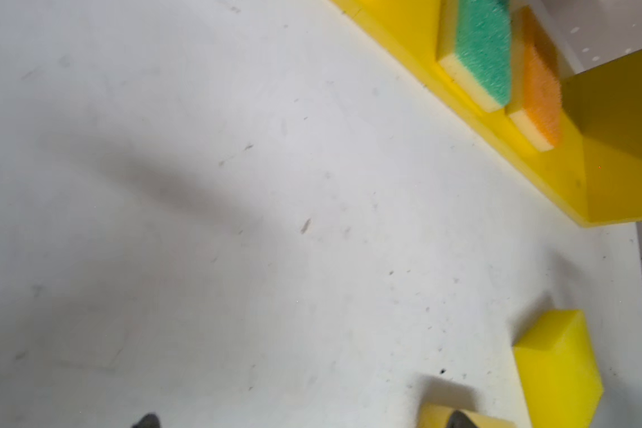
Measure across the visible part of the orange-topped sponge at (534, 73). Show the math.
Actual size ≈ 11.8 cm
Endpoints: (533, 146), (535, 19)
Size in the image = √((535 - 533)² + (146 - 19)²) = 127 px
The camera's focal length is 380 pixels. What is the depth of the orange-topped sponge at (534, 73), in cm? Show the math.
Distance from the camera = focal length · actual size / size in the image = 380 · 11.8 / 127 = 35.3 cm
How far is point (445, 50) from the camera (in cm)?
27.0
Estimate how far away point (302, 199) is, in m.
0.19
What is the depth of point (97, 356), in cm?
12.7
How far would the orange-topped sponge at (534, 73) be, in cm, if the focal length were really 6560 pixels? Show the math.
Distance from the camera = focal length · actual size / size in the image = 6560 · 11.8 / 127 = 609.5 cm
